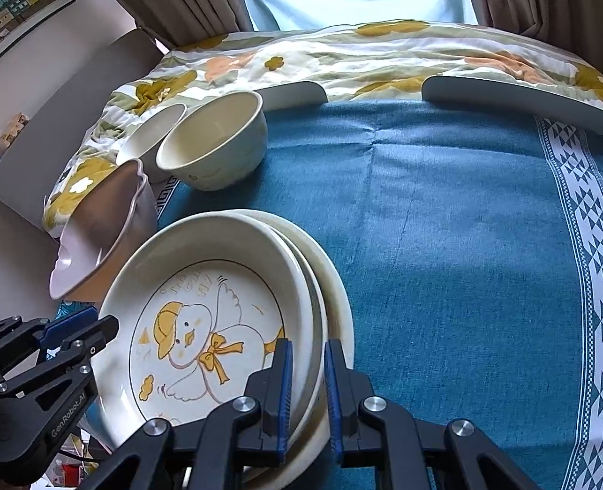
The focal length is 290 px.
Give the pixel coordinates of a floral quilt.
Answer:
(351, 54)

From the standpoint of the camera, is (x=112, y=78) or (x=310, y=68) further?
(x=112, y=78)

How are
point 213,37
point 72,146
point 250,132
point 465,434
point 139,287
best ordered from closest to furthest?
1. point 465,434
2. point 139,287
3. point 250,132
4. point 72,146
5. point 213,37

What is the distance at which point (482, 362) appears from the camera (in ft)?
0.445

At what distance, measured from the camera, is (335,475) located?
4.90 inches

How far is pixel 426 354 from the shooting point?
0.150 m

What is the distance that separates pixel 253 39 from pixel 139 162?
1.156 meters

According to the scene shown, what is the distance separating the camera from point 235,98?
28.8 cm

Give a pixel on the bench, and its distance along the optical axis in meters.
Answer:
[469,246], 0.174 meters

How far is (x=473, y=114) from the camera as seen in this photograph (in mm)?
225

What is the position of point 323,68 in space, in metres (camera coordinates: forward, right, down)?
(0.718, 0.061, -0.513)

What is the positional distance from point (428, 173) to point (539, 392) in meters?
0.181

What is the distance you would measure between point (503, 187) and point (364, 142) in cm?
13.0

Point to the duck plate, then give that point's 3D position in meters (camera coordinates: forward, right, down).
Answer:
(211, 330), at (0.154, -0.052, 0.048)

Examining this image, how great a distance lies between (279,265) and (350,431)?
91 millimetres

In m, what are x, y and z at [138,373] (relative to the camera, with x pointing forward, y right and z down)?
(0.158, -0.111, 0.084)

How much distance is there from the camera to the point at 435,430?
0.211 feet

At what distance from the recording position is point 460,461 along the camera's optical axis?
0.047 m

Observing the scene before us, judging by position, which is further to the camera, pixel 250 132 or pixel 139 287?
pixel 250 132

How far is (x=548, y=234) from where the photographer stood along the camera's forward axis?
0.154 m
